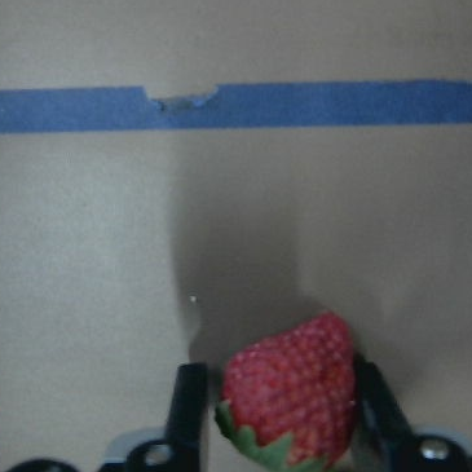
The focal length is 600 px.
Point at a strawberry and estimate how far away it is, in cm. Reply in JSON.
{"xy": [291, 397], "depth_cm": 13.1}
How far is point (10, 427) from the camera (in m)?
0.16
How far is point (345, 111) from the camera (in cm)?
13.2
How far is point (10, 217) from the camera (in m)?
0.14
